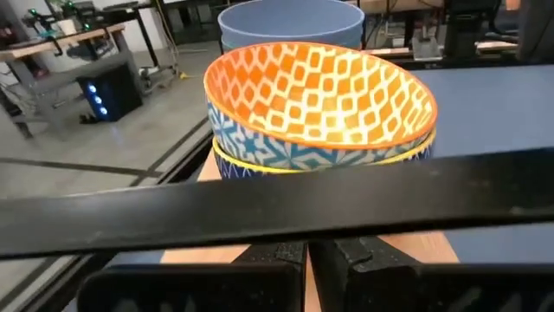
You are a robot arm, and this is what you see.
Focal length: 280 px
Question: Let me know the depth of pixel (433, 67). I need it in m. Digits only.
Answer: 0.58

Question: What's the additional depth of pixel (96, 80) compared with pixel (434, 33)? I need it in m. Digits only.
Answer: 1.77

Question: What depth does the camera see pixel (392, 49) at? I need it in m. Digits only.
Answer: 0.68

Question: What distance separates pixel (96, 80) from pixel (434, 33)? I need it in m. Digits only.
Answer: 2.61

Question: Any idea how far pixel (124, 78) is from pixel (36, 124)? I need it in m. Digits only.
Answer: 1.10

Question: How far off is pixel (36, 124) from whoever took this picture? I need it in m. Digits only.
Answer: 2.78

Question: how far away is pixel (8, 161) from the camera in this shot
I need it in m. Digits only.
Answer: 2.17

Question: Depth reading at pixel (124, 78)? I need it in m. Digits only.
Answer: 2.56

